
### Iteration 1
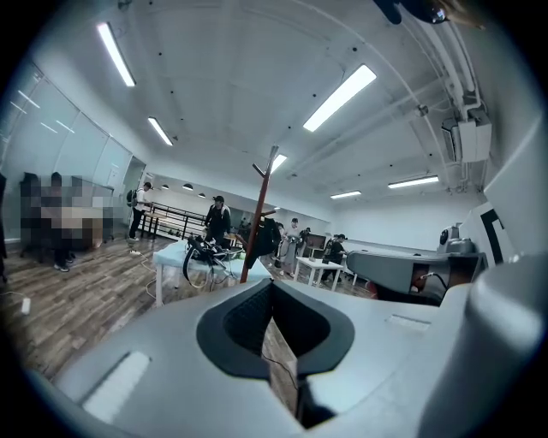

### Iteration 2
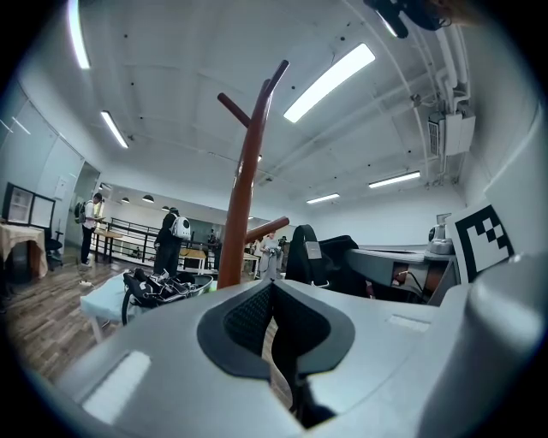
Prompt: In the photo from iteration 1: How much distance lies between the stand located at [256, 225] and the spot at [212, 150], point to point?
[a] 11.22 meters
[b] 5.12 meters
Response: [b] 5.12 meters

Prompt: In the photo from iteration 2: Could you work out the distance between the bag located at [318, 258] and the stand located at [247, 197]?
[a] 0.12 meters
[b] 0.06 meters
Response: [a] 0.12 meters

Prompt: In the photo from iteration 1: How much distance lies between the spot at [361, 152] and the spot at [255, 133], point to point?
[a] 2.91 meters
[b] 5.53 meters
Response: [a] 2.91 meters

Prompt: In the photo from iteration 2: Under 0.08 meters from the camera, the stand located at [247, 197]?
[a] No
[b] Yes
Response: [a] No

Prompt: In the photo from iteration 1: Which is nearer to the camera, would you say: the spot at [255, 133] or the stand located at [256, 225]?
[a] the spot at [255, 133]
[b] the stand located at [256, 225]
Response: [b] the stand located at [256, 225]

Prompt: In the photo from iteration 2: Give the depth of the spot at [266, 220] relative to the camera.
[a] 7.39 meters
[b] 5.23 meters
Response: [b] 5.23 meters

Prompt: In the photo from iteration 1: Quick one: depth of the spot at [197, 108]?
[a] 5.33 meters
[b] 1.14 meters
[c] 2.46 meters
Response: [c] 2.46 meters

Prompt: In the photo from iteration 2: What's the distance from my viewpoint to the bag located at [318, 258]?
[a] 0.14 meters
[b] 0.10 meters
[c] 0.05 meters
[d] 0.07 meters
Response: [a] 0.14 meters

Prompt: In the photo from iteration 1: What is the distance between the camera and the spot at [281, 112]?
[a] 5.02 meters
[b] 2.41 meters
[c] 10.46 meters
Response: [b] 2.41 meters

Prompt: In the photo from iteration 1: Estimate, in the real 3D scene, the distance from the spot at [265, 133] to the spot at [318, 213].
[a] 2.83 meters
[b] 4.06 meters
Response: [b] 4.06 meters

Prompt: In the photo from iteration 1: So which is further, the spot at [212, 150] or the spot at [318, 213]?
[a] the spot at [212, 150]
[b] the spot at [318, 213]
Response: [b] the spot at [318, 213]

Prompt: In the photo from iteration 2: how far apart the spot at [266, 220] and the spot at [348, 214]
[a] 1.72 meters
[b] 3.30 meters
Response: [b] 3.30 meters

